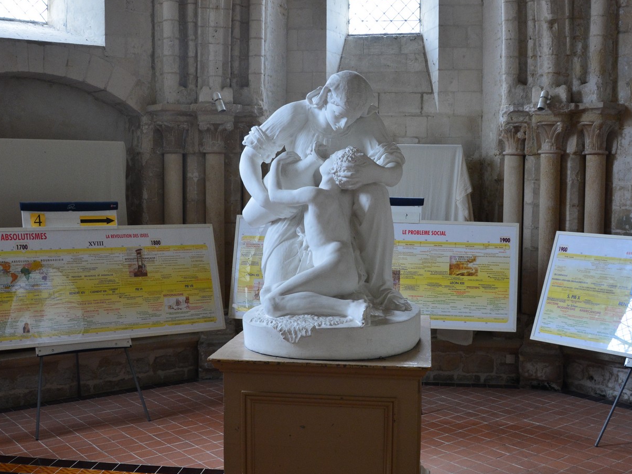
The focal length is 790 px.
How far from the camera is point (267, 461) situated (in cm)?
294

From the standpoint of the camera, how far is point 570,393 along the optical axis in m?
5.93

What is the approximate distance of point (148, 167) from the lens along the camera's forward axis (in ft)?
21.1

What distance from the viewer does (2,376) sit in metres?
5.55

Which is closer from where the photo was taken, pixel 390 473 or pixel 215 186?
pixel 390 473

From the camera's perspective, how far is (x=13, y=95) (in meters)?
6.18

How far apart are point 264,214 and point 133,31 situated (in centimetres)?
356

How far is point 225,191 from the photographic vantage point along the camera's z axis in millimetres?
6488

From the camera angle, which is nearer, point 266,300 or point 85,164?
point 266,300

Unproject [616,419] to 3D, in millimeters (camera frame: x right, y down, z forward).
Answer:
(2002, 1216, 5248)

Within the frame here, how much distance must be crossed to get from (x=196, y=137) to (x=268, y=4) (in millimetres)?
1285

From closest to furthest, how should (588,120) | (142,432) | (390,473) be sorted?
(390,473) → (142,432) → (588,120)

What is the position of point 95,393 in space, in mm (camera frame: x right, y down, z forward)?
(-1625, 1156, 5901)

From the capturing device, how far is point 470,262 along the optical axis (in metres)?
5.66

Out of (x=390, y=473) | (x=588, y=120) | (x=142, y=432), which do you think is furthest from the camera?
(x=588, y=120)

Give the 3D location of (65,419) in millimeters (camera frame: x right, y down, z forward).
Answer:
(-1637, 1191, 5225)

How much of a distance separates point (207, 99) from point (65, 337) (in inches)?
87.5

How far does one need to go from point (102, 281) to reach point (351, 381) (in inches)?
112

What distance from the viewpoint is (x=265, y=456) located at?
2.94 meters

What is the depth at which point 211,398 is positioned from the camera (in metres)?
5.72

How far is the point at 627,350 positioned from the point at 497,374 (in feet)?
5.09

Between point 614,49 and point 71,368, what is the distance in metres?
4.67

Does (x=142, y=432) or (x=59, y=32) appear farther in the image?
(x=59, y=32)
